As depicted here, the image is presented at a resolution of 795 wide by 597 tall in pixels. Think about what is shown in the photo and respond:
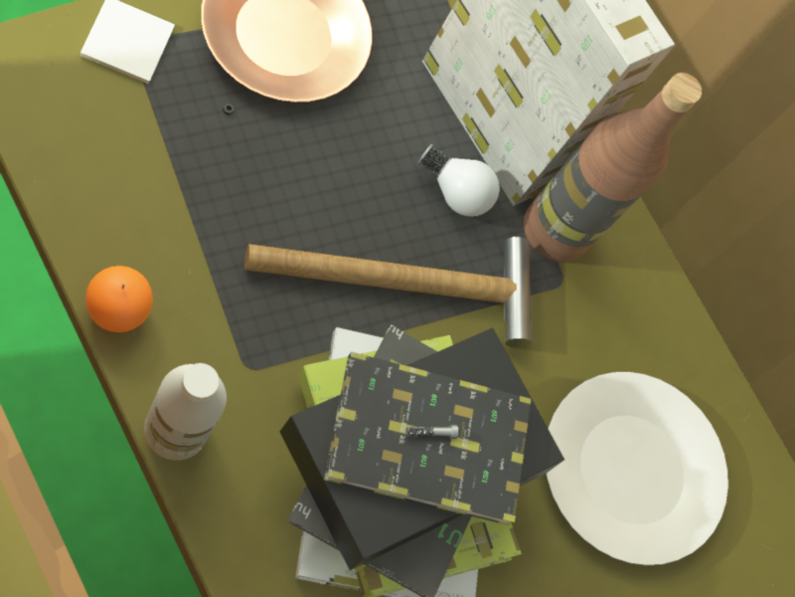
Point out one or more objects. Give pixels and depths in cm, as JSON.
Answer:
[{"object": "bottle", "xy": [607, 173], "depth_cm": 140.8}, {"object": "hammer", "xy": [417, 279], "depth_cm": 149.2}]

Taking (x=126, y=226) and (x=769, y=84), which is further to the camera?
(x=769, y=84)

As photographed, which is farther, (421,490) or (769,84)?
(769,84)

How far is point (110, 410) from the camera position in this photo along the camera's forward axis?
2.282 m

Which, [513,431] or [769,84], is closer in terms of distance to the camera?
[513,431]

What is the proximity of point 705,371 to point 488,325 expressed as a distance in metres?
0.239

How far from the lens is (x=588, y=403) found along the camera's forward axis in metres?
1.510

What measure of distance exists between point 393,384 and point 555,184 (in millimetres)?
292

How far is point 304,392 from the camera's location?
55.92 inches

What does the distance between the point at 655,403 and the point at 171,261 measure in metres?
0.504

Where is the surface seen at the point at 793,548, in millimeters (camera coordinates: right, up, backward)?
(399, -252, -1527)

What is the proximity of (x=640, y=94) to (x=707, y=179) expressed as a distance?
15.2 cm

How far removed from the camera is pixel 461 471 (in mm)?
1335

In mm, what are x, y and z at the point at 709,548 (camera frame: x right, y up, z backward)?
(309, -248, -1501)

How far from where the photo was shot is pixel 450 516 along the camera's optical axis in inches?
52.58

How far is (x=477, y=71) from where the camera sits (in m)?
1.534

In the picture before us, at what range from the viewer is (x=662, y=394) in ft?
5.036

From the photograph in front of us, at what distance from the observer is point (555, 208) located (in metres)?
1.505
